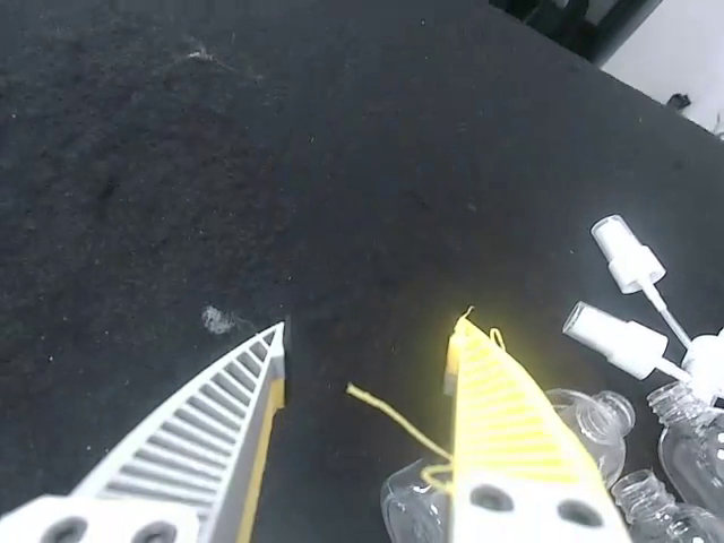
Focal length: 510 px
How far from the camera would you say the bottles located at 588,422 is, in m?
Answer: 0.208 meters
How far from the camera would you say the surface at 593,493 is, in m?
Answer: 0.079 meters
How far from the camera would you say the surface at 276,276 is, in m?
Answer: 0.225 meters
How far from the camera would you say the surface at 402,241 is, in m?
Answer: 0.256 meters
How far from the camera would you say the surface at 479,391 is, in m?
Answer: 0.108 meters
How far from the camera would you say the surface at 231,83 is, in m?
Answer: 0.276 meters
